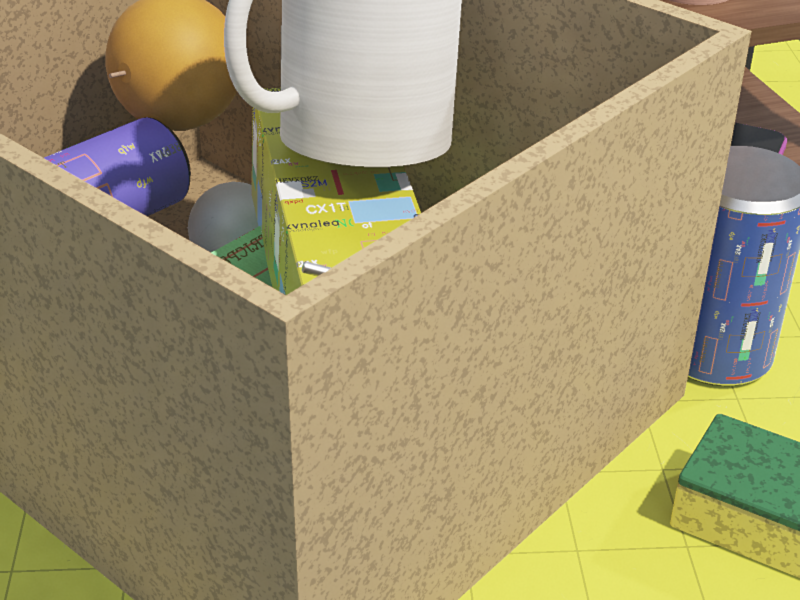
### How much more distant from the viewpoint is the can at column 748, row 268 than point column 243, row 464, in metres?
By about 0.206 m.

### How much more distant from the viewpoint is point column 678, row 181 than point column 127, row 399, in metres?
By about 0.087 m.

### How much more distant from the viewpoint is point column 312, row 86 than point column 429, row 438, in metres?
By about 0.089 m.

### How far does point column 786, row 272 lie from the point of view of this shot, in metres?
About 0.709 m.

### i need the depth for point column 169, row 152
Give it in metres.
I'd estimate 0.758 m.

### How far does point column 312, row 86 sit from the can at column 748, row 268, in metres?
My estimate is 0.249 m.

